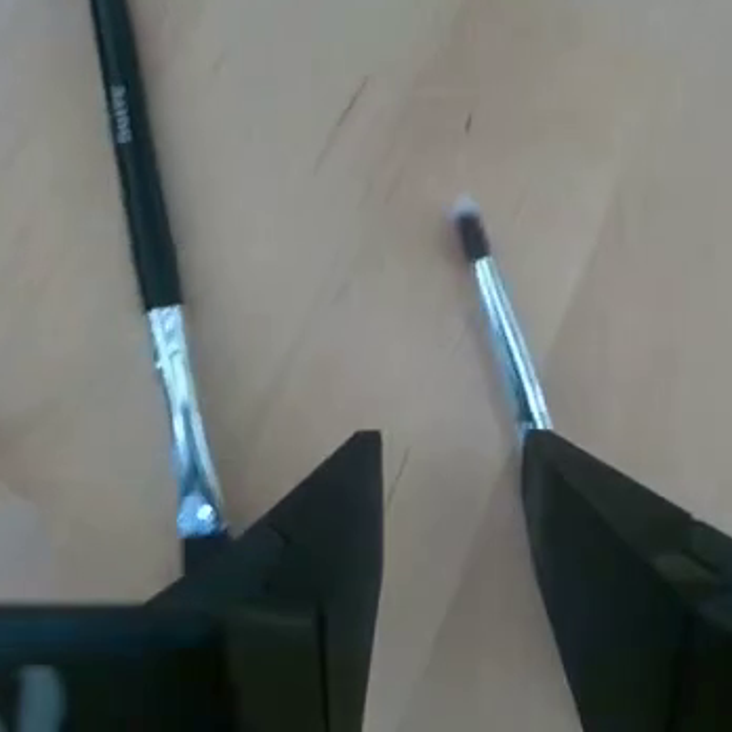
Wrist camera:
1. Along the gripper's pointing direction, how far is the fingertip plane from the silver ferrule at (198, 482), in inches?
0.6 inches.
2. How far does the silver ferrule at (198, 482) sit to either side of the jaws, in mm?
Left by 44 millimetres.
